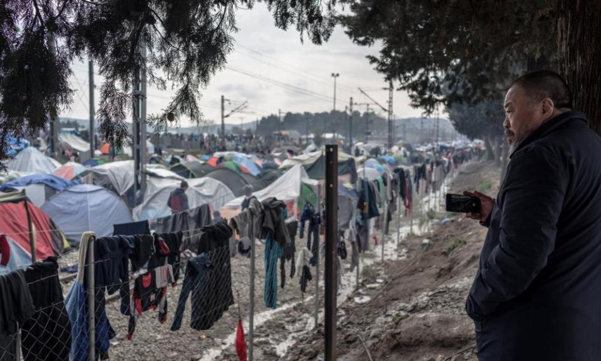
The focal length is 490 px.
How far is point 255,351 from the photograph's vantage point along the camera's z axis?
21.5ft

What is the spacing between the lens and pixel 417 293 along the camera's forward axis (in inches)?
297

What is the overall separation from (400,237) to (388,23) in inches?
441

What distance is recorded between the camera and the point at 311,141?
7325 centimetres

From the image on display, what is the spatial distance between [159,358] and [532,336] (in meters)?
5.29

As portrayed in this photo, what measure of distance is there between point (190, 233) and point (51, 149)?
61.5 feet

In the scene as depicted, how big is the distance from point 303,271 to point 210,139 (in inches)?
1800

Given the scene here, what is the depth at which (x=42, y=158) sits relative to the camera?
22891mm

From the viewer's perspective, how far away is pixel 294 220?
6.70 metres

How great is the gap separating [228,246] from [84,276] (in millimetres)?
2104

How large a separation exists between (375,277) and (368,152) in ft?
120

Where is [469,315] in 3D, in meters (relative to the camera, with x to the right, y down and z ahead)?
(0.73, 0.58, 2.10)

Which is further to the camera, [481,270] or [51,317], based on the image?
[51,317]

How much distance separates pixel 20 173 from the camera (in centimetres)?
1636

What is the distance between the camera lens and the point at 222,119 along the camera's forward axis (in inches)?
1708

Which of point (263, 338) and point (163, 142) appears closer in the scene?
point (263, 338)

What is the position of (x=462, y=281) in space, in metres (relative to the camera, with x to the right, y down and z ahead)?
(2.31, 1.43, 6.94)

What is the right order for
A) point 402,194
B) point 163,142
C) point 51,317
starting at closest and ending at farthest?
1. point 51,317
2. point 402,194
3. point 163,142

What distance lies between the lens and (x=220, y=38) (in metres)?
3.67

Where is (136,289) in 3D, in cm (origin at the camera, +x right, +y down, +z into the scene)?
(-155, 104, 463)

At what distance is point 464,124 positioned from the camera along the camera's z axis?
1754 inches

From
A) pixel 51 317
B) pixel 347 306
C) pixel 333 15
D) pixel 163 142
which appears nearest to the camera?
pixel 51 317

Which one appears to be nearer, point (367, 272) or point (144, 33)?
point (144, 33)
